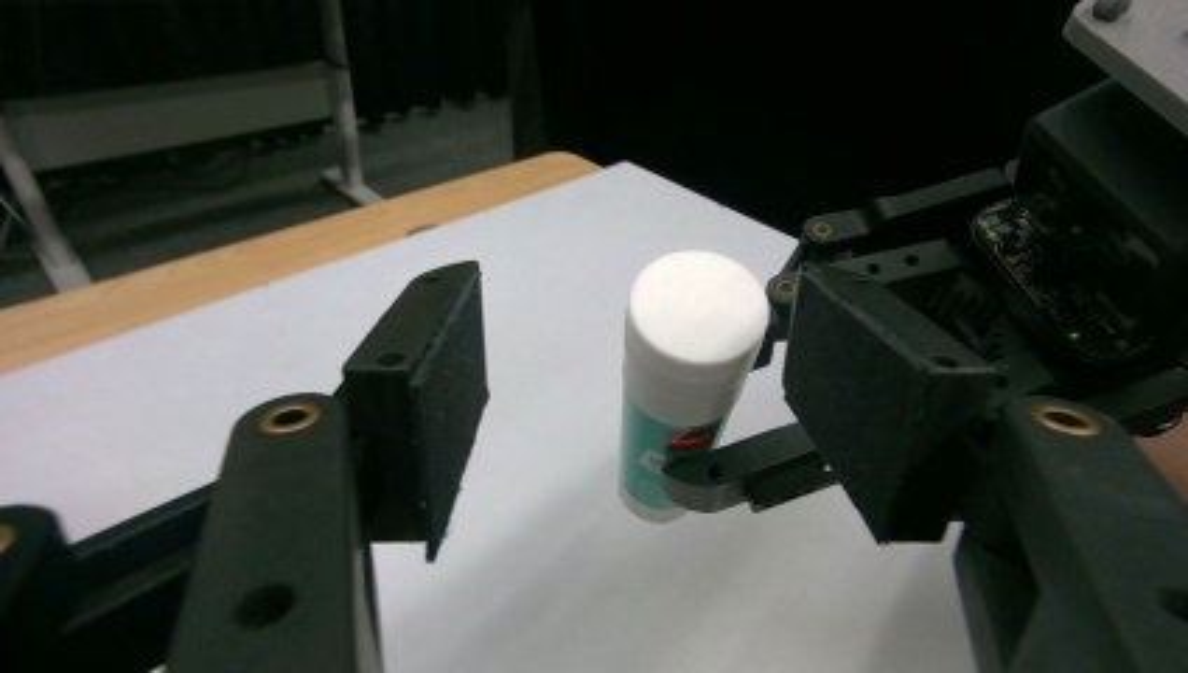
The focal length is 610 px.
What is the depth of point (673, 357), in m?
0.106
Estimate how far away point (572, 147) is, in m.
1.455
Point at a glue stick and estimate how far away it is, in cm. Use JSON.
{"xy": [699, 298], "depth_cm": 11.1}
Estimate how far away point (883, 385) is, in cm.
8.2
